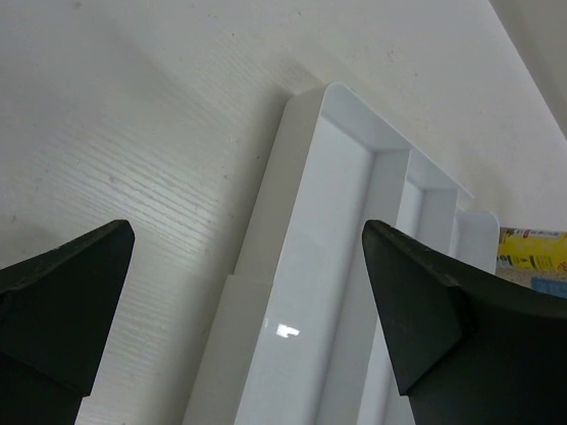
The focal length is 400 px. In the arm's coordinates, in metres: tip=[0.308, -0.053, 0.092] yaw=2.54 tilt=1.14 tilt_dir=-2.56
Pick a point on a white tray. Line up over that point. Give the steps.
White tray: pixel (297, 354)
Going straight down, the gripper lands at: (156, 231)
Offset right in the picture ≈ 0.099 m
Offset up in the picture ≈ -0.081 m
Picture right, in the arm's axes = (cos(yaw), sin(yaw)) = (cos(2.54), sin(2.54)) = (-0.824, 0.566)
Picture up, in the arm's axes = (-sin(yaw), cos(yaw)) = (-0.566, -0.824)
Move = offset right × picture right + offset up × picture up = 0.099 × (-0.824, 0.566) + (-0.081) × (-0.566, -0.824) = (-0.036, 0.123) m
Target = tip + move = (0.308, -0.053) + (-0.036, 0.123) = (0.272, 0.070) m
Distance to move = √((-0.036)² + 0.123²) = 0.128 m
Lined up already (within 0.02 m)? 0.128 ≥ 0.02, so no
